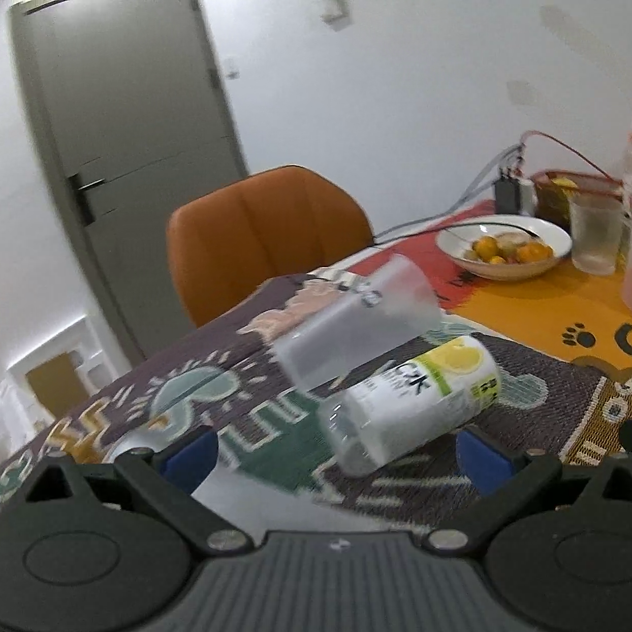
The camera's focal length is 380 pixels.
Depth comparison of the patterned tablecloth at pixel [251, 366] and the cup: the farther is the patterned tablecloth.
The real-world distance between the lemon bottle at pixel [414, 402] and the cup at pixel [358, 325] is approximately 117mm.
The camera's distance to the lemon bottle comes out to 242mm.
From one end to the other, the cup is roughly 151mm.
